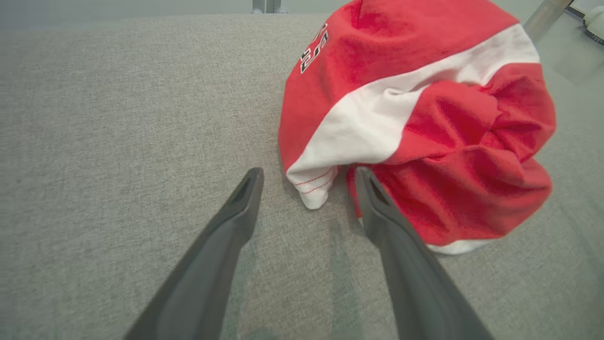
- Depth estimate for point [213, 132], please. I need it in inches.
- around 6.2 inches
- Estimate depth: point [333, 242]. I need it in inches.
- around 5.2 inches
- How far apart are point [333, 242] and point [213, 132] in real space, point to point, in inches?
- around 4.2 inches
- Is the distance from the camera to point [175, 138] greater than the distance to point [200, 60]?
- no
